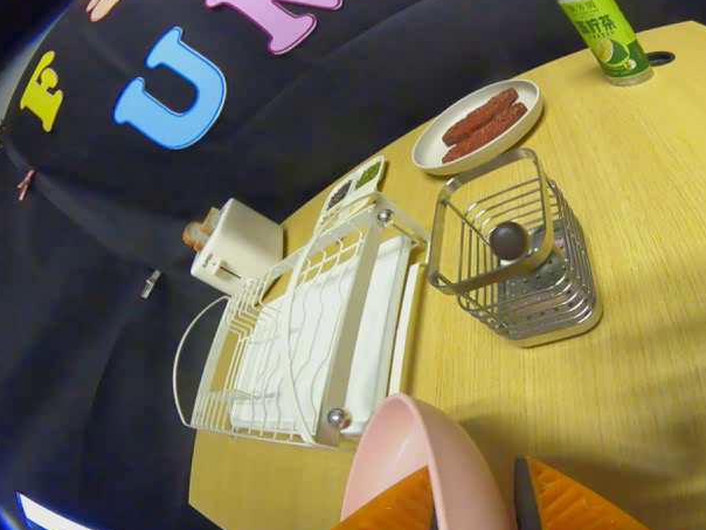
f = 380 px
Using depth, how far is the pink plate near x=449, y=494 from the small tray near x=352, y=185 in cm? 61.6 centimeters
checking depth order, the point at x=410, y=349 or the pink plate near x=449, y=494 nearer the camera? The pink plate near x=449, y=494
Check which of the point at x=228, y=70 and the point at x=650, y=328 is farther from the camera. The point at x=228, y=70
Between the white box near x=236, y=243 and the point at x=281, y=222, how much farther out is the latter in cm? 30.6 centimeters
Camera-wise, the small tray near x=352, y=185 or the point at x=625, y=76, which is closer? The point at x=625, y=76
